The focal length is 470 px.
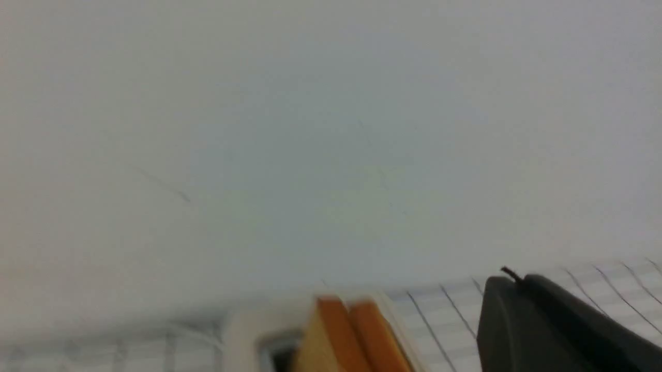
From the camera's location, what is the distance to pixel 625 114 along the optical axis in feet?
1.696

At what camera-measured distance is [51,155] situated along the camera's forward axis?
0.366 meters

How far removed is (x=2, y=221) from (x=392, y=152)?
13.59 inches

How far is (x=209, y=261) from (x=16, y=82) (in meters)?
0.228

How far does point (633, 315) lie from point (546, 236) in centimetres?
13.9

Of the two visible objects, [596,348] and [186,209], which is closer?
[596,348]

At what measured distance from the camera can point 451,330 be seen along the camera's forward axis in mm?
525

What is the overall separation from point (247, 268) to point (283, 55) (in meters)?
0.230

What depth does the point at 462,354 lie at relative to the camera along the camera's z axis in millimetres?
498

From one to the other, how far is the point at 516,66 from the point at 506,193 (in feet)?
0.510

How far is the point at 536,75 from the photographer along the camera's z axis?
0.453 meters

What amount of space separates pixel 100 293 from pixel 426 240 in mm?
348

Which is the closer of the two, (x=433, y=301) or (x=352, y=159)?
(x=352, y=159)

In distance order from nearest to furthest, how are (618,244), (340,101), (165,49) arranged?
(165,49), (340,101), (618,244)

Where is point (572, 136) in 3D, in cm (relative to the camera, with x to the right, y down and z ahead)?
(26.0, -6.1, 51.3)

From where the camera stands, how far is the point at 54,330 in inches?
17.75

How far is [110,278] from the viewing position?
453 mm

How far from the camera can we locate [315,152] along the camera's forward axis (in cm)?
43.2

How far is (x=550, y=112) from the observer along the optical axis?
1.590ft

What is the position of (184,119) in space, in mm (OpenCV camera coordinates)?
(-121, -59, 379)

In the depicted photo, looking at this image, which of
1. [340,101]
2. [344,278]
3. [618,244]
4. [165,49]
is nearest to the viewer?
[165,49]

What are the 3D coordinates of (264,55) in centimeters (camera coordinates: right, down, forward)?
(-5.5, -10.8, 36.7)

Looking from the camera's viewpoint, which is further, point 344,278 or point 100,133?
point 344,278
